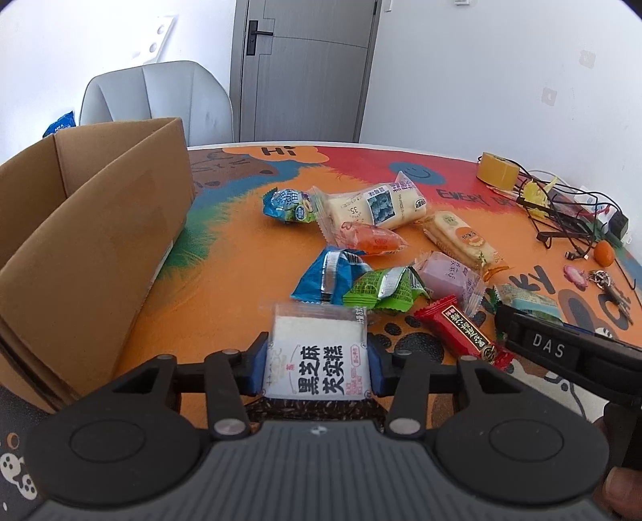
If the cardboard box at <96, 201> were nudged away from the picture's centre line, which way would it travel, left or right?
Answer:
Left
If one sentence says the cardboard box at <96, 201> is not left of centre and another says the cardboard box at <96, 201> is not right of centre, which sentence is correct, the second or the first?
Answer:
The second
